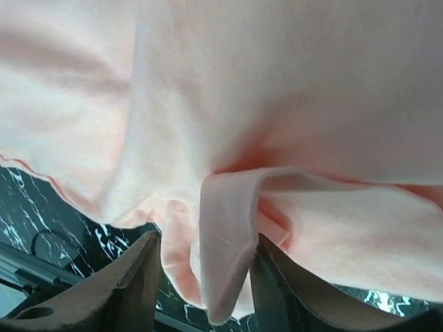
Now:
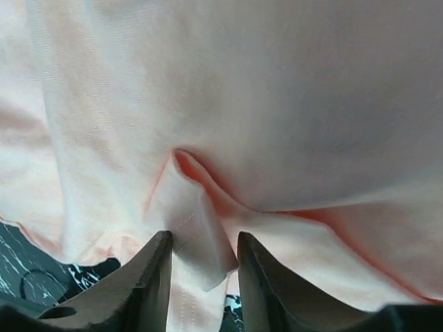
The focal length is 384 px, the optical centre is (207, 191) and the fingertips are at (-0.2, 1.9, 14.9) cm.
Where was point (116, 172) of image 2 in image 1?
[198, 123]
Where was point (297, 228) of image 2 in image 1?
[395, 205]
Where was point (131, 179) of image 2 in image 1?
[213, 132]
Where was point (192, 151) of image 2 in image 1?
[296, 105]
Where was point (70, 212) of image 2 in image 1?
[126, 166]
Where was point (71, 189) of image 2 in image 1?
[138, 140]
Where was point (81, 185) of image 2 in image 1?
[151, 135]
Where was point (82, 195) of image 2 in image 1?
[147, 147]
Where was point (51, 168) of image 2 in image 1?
[108, 117]
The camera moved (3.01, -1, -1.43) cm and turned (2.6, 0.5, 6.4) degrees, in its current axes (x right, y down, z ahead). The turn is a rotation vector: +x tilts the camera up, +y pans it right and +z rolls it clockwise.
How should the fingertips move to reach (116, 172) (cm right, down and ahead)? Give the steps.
Match in image 1: (198, 123)
Lens distortion: small
Without the rotation = (198, 123) rotated by (-2.6, -0.5, -6.4) degrees = (188, 142)
Shift in x = 188 − 116 = 72 px
Pixels from centre = 188 − 207 = -19 px
Depth = (focal length × move right − pixels from centre × move ahead) / shift = (384 × 3.01 − (-19) × (-1.43)) / 72 = (1155.84 − 27.17) / 72 = 1128.67 / 72 = 15.7 cm
Right of the camera = (x − centre x) × depth / focal length = (116 − 207) × 15.7 / 384 = -3.7 cm
Down from the camera = (y − centre y) × depth / focal length = (172 − 191) × 15.7 / 384 = -0.8 cm
Offset = (right, down, depth) − fingertips = (-3.7, -0.8, 15.7) − (-0.2, 1.9, 14.9) = (-3.5, -2.7, 0.8) cm
Between the fingers? no
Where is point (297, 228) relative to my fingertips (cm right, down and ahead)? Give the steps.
Match in image 1: (395, 205)
Lens distortion: small
Without the rotation = (395, 205) rotated by (-2.6, -0.5, -6.4) degrees = (392, 202)
Shift in x = 392 − 297 = 95 px
Pixels from centre = 392 − 207 = 185 px
Depth = (focal length × move right − pixels from centre × move ahead) / shift = (384 × 3.01 − 185 × (-1.43)) / 95 = (1155.84 − (-264.55)) / 95 = 1420.39 / 95 = 15.0 cm
Right of the camera = (x − centre x) × depth / focal length = (297 − 207) × 15.0 / 384 = 3.5 cm
Down from the camera = (y − centre y) × depth / focal length = (228 − 191) × 15.0 / 384 = 1.4 cm
Offset = (right, down, depth) − fingertips = (3.5, 1.4, 15.0) − (-0.2, 1.9, 14.9) = (3.7, -0.5, 0.1) cm
Between the fingers? maybe
